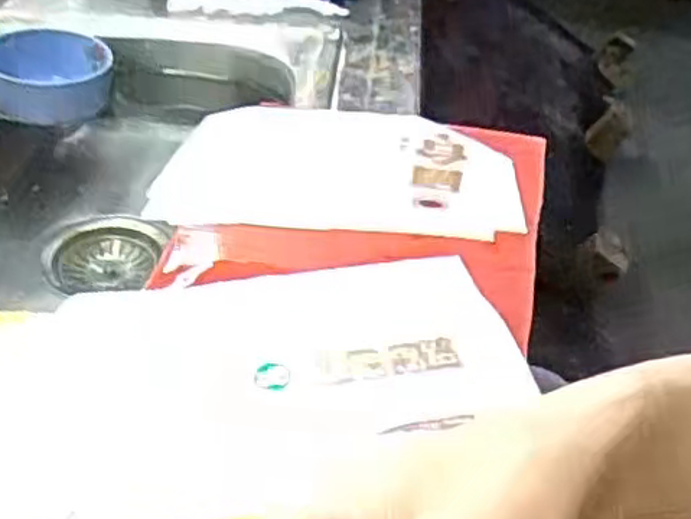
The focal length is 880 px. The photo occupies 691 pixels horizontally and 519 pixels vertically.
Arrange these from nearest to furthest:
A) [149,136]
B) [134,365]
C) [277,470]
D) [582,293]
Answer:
[277,470]
[134,365]
[149,136]
[582,293]

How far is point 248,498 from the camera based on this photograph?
0.37 m

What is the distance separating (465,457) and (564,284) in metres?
1.29

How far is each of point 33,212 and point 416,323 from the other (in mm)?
478

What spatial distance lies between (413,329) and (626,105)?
201.6 centimetres

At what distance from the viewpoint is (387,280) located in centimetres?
49.9

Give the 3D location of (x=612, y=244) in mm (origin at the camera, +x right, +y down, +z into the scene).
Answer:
(502, -28, 1665)

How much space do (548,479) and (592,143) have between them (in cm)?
206.5

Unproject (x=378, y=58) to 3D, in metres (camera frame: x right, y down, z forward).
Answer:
(0.030, -0.180, 0.787)

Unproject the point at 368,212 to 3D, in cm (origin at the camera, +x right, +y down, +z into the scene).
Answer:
(1.5, -3.0, 55.7)

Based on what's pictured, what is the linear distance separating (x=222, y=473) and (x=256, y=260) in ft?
0.56

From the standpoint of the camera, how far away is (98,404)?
0.41 metres

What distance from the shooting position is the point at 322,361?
1.426 ft

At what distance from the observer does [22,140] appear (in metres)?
0.77

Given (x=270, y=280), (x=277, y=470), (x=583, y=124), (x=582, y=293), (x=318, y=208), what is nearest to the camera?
(x=277, y=470)

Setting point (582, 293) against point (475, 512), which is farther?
point (582, 293)

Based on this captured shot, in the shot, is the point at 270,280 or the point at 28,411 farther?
the point at 270,280

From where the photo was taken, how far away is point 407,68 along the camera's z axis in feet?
2.50

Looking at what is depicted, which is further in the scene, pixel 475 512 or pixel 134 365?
pixel 134 365

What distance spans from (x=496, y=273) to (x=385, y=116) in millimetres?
201

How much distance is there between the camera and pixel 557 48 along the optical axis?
7.809 feet

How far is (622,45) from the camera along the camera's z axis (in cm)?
259.7

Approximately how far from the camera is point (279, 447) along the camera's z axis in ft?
1.29
